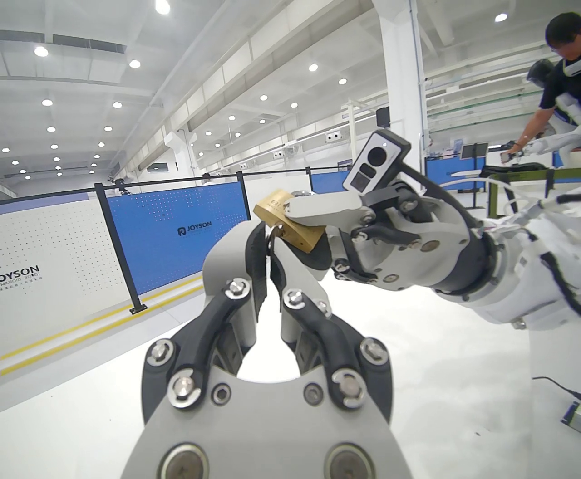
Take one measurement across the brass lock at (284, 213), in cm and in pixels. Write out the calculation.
Actual span ≈ 4.7 cm
Edges: (266, 197), (317, 243)
Apparent span = √((317 − 266)² + (243 − 197)²) = 69 px
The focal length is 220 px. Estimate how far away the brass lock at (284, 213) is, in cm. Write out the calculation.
Depth = focal length × actual span / apparent span = 220 × 4.7 / 69 = 15.0 cm
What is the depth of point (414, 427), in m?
0.23
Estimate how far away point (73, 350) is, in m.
1.42
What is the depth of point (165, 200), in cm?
207.2
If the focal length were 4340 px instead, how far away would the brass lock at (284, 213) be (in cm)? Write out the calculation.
Depth = focal length × actual span / apparent span = 4340 × 4.7 / 69 = 295.6 cm
